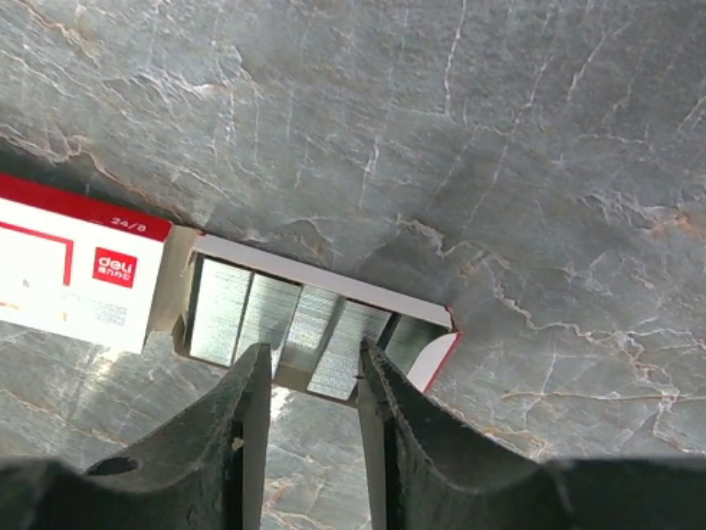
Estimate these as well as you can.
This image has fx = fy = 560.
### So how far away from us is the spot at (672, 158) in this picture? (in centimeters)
Somewhere near 12.1 centimeters.

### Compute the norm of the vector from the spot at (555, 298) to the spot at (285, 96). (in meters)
Best guess: 0.082 meters.

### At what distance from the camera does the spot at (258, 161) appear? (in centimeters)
The spot at (258, 161) sits about 13.0 centimeters away.

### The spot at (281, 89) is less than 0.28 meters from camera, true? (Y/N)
Y

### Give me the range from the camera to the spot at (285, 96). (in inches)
4.7 inches from the camera.

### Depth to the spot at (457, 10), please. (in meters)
Around 0.108 meters.

